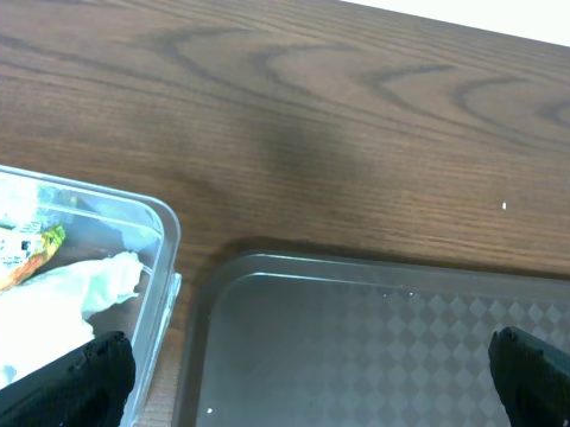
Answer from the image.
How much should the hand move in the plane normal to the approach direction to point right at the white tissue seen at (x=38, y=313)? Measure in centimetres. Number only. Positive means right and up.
(-16.1, -8.2)
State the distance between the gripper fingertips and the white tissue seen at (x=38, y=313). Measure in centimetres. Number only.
21.0
